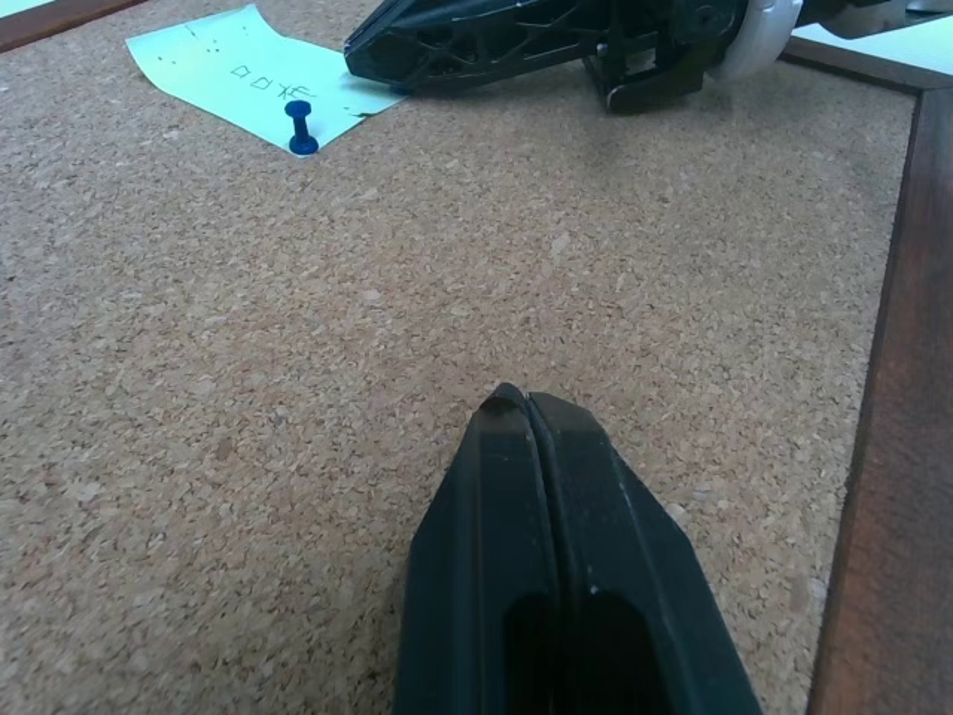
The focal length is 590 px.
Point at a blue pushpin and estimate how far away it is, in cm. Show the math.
Position in the image: (303, 142)
Endpoints: (298, 100), (304, 153)
Apparent size = sqrt((304 - 298)**2 + (153 - 100)**2) = 53 px
Physical size ~ 1.4 cm
Distance = focal length * physical size / apparent size = 590 * 1.4 / 53 = 15.6 cm
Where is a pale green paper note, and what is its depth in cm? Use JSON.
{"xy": [224, 63], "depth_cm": 18.6}
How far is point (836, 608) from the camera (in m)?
0.088
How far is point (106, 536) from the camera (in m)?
0.090
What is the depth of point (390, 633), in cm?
8.3
